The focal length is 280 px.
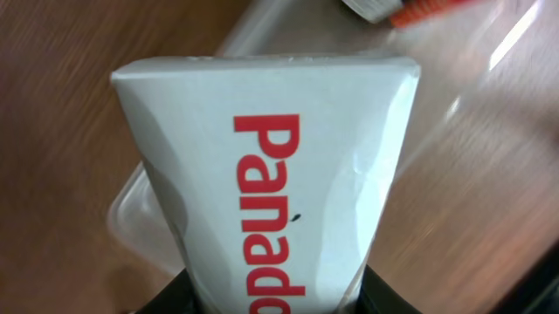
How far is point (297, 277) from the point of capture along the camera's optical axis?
2.50 inches

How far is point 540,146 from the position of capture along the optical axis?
0.31 meters

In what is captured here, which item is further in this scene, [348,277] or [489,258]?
[489,258]

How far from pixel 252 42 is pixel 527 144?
0.31 metres

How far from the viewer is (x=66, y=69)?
0.798 feet

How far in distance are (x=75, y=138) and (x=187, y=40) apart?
13.6 cm

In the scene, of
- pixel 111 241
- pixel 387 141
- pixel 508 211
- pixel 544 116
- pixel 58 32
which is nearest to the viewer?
pixel 387 141

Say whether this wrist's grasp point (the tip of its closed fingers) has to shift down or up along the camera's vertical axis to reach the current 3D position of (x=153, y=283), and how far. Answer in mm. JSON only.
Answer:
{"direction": "down", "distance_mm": 99}

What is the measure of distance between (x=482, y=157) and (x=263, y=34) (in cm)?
26.4

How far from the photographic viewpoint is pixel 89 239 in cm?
27.9

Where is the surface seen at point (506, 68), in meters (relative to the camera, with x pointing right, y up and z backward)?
(0.229, 0.091, -0.285)

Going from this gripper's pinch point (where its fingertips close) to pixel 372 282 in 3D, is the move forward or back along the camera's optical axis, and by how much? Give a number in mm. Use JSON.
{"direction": "back", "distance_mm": 28}

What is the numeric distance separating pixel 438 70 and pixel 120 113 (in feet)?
1.00

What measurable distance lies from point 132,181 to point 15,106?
115 millimetres

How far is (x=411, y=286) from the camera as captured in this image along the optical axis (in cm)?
33.0

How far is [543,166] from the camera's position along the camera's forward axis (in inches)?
12.43

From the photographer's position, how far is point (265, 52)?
0.840 feet

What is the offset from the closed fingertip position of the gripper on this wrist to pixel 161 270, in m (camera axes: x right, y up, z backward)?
(-0.123, -0.084, -0.198)

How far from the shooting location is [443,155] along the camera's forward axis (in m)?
0.30

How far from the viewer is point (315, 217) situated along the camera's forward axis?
6.0 centimetres

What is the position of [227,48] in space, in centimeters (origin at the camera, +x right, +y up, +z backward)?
(-4.7, 9.8, -25.2)

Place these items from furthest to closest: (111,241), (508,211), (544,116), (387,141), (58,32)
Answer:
(508,211)
(544,116)
(111,241)
(58,32)
(387,141)

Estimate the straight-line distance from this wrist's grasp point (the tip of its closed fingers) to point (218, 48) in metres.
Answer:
0.21

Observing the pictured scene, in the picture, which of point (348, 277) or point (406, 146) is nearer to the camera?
point (348, 277)

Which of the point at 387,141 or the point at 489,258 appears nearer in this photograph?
the point at 387,141

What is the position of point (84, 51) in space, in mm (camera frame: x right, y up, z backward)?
(-169, 92, -241)
